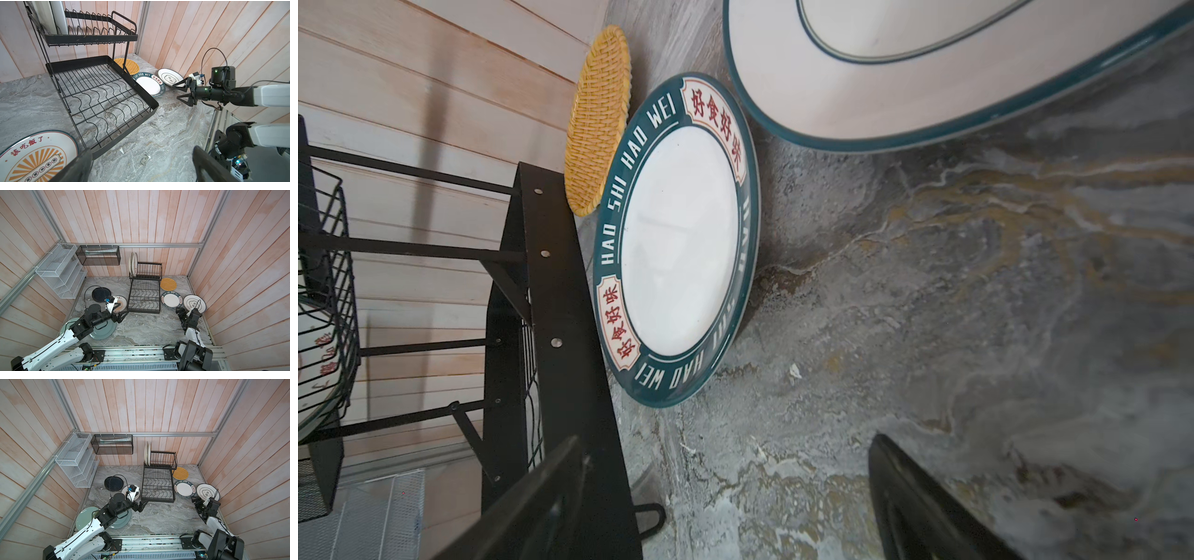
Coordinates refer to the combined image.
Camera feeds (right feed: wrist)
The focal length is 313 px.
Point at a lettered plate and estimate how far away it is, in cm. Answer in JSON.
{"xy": [681, 243], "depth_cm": 22.4}
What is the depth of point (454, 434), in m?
0.80
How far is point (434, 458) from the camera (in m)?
0.78
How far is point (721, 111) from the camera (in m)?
0.17
